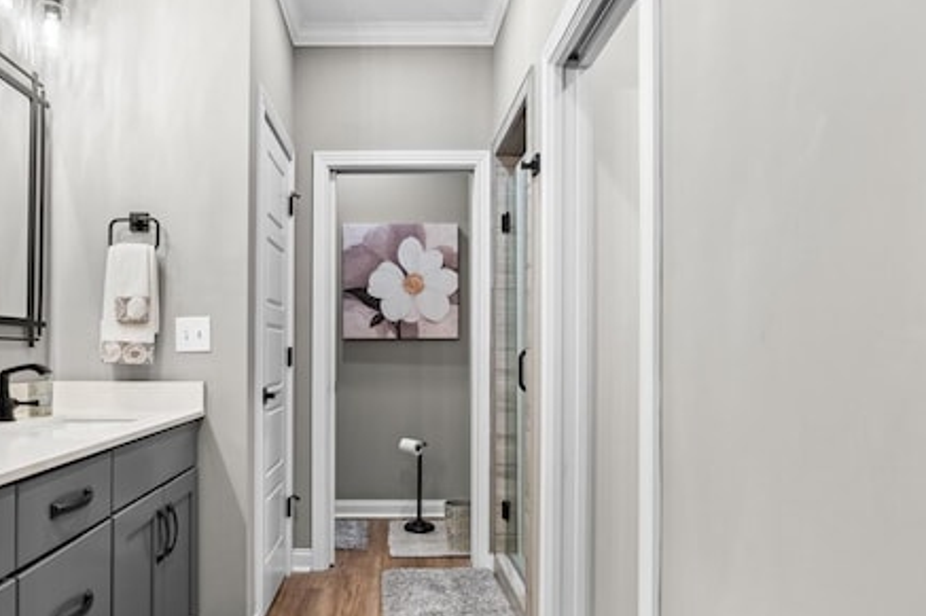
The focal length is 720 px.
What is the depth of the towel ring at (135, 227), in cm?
247.7
